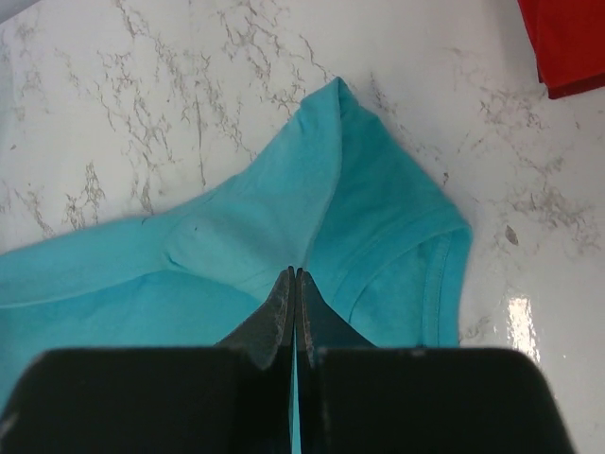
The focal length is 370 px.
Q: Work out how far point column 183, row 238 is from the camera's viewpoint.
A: 31.4 cm
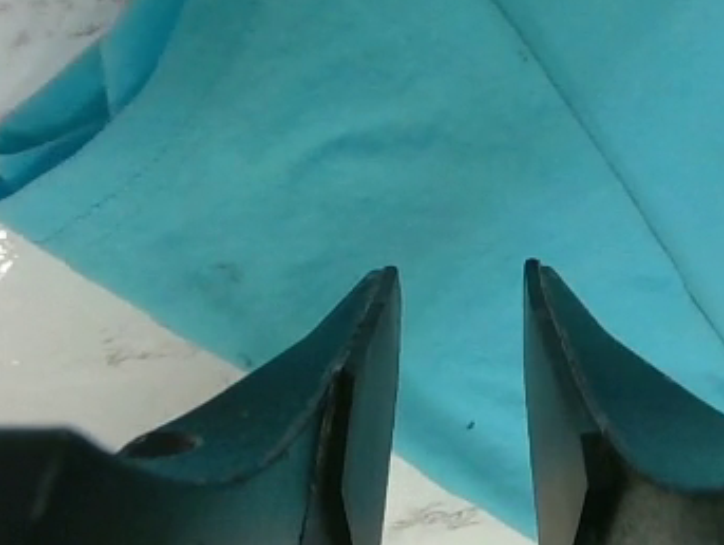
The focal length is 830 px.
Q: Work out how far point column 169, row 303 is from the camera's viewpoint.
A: 20.4 cm
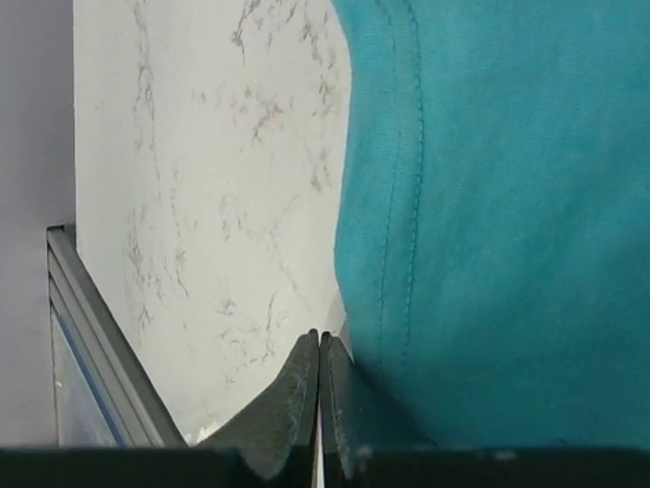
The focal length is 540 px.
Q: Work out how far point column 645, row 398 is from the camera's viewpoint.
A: 9.3 cm
